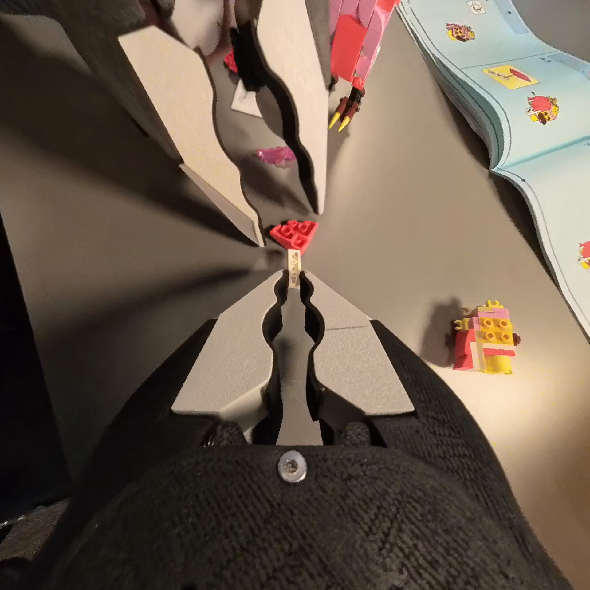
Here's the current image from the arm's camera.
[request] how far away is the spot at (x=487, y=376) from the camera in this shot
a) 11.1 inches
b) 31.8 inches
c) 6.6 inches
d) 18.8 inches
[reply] c
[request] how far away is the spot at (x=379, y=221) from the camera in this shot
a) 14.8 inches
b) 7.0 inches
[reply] b
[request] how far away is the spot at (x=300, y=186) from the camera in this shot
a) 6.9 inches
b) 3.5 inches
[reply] a
